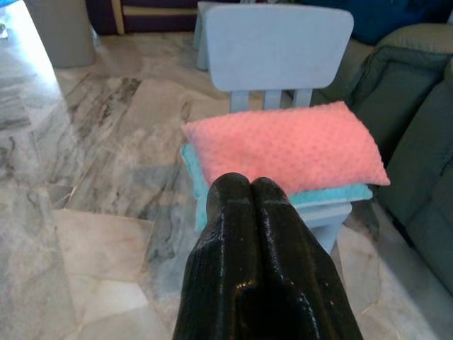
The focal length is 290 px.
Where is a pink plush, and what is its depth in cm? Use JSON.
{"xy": [315, 148], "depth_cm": 61.9}
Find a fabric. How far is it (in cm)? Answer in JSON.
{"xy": [352, 193], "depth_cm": 69.0}
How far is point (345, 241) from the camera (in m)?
0.988
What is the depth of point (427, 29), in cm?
86.2
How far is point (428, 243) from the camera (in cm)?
86.6
